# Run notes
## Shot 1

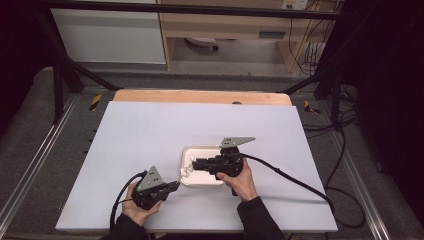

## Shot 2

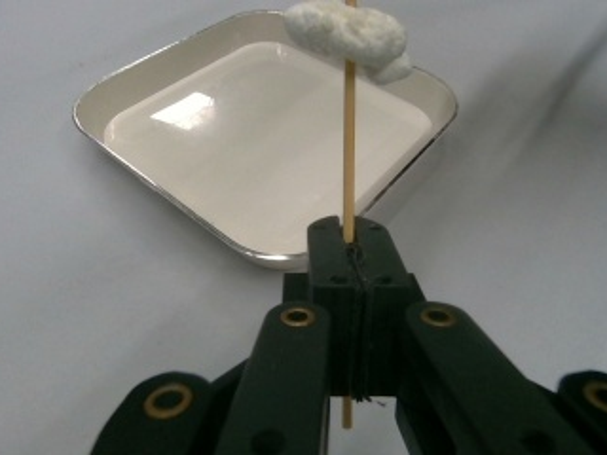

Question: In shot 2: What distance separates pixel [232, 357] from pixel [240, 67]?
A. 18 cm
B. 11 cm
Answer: A

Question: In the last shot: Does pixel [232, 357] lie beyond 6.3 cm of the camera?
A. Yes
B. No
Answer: A

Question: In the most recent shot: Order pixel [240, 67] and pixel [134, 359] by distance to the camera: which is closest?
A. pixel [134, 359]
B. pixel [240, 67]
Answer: A

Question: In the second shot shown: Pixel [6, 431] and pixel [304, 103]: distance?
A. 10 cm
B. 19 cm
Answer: B

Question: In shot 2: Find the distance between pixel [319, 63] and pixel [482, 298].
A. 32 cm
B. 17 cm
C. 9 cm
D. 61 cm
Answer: B

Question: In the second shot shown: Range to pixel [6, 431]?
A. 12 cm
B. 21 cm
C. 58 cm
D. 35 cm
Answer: A

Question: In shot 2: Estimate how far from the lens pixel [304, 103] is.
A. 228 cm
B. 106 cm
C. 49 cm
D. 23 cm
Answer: D

